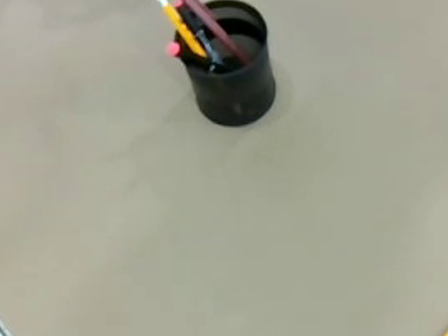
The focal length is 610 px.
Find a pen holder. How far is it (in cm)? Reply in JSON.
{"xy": [234, 94], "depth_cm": 53.8}
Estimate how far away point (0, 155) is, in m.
0.620
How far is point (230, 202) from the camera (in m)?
0.573
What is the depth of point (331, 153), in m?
0.576
